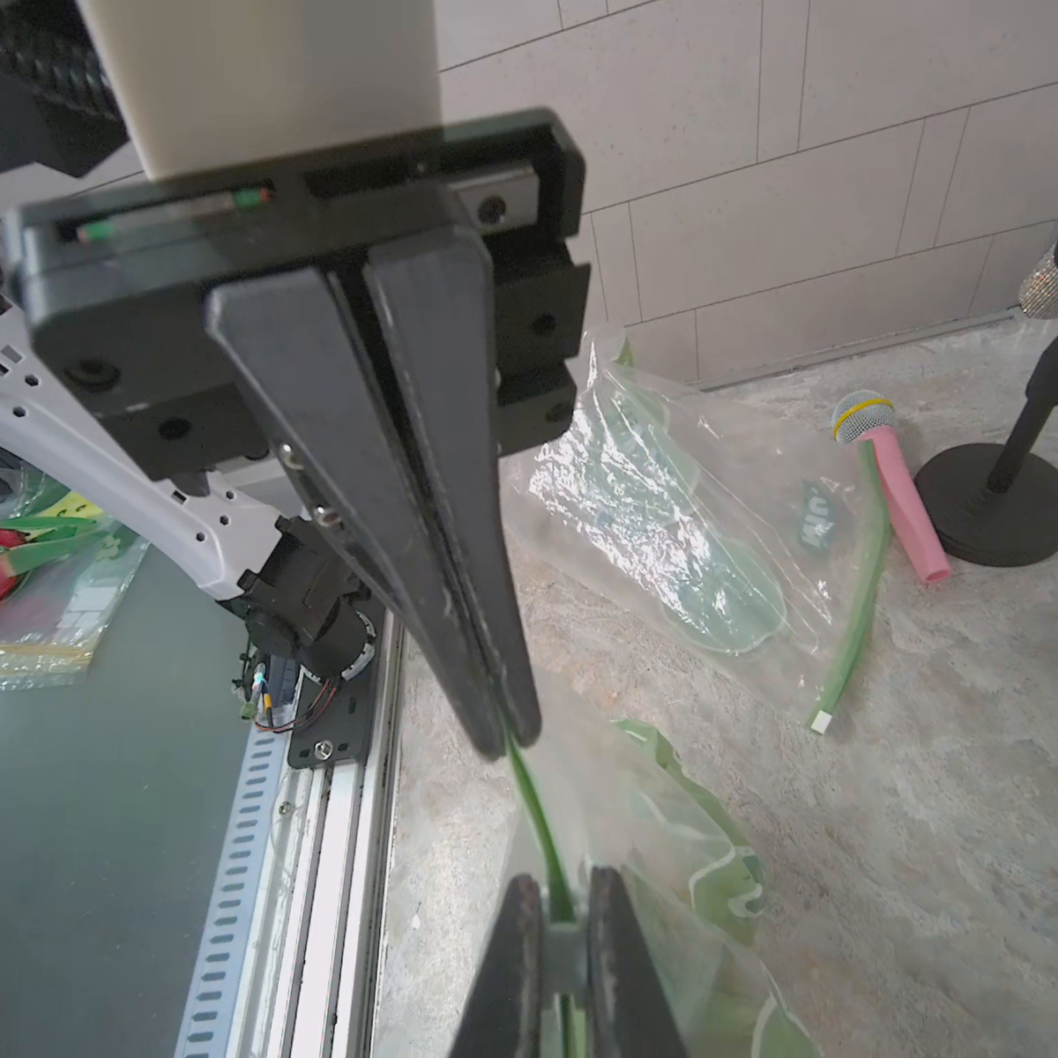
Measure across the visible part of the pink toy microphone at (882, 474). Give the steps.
Real size ~ 16.5 cm
Edges: (853, 393), (920, 579)
Size in the image = sqrt((920 - 853)**2 + (579 - 393)**2) = 198 px
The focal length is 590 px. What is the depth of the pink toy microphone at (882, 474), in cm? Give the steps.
Distance from the camera = focal length * real size / size in the image = 590 * 16.5 / 198 = 49.2 cm
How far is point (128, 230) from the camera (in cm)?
9.7
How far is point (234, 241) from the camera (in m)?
0.098
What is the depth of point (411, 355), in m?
0.105
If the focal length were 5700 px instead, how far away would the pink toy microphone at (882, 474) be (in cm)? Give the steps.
Distance from the camera = focal length * real size / size in the image = 5700 * 16.5 / 198 = 475.0 cm
